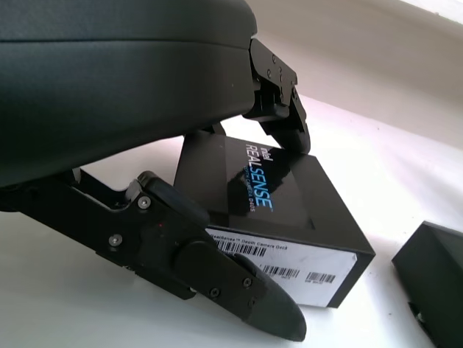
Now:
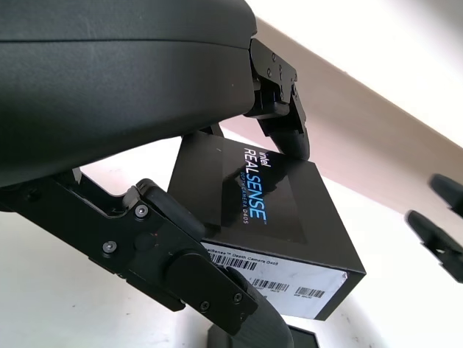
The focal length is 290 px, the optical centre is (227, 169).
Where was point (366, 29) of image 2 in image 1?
out of view
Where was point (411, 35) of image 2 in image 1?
out of view
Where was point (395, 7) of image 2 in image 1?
out of view
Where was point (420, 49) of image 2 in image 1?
out of view
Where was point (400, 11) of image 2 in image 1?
out of view
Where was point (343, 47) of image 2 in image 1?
out of view
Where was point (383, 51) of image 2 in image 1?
out of view
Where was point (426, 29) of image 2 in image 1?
out of view
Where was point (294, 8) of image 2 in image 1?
out of view
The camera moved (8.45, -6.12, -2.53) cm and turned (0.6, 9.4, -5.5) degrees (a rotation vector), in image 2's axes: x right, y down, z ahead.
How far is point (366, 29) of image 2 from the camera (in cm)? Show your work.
Match in image 1: out of view, so can't triangulate
Depth by eye ≈ 46.6 cm
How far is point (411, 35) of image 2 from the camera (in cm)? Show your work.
Match in image 1: out of view, so can't triangulate
Depth by eye ≈ 47.7 cm
